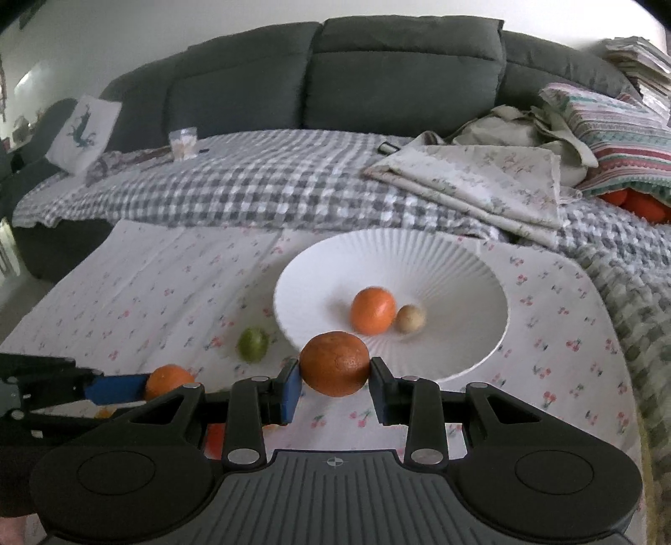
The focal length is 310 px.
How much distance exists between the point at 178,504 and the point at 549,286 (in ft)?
1.241

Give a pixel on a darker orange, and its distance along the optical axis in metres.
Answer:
[336, 364], 0.129 metres

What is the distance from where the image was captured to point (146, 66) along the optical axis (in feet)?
3.141

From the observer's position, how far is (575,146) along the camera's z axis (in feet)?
1.253

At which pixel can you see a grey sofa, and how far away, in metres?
(378, 71), 0.739 metres

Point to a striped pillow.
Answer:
(621, 138)

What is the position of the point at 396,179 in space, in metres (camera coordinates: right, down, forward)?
(0.088, -0.165, 0.440)

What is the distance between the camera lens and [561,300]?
0.915 feet

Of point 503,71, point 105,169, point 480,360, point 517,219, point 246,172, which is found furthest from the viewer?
point 105,169

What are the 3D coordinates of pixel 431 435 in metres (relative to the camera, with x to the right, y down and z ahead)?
(0.022, 0.033, 0.064)

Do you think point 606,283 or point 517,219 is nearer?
point 606,283

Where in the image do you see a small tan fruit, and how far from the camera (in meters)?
[411, 320], 0.272 meters

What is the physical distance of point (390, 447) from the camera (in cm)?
20.0

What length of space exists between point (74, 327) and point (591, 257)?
2.275 ft

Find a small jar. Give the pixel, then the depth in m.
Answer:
(183,144), 0.636 m

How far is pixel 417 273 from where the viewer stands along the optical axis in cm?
33.3

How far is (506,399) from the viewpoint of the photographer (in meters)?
0.076

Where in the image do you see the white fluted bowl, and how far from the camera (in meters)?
(482, 268), 0.298 meters

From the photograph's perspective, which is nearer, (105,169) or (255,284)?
(255,284)

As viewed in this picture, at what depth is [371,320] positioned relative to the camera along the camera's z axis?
266mm

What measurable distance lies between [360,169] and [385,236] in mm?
199

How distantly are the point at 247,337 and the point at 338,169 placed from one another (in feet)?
1.140

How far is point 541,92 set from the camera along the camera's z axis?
500 millimetres
